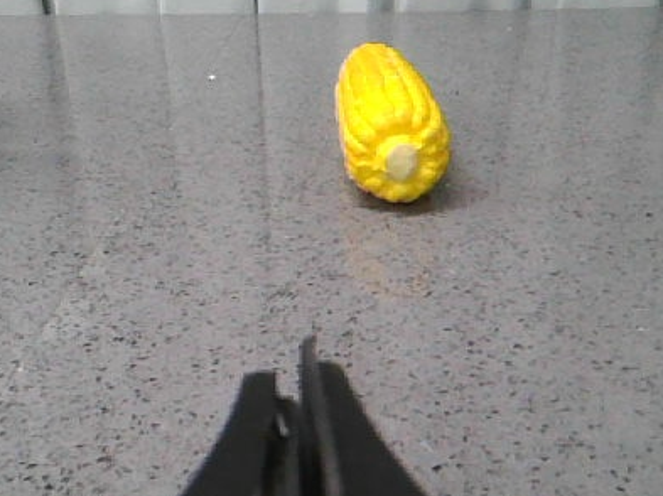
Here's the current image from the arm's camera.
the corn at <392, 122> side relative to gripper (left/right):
right
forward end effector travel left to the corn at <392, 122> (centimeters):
25
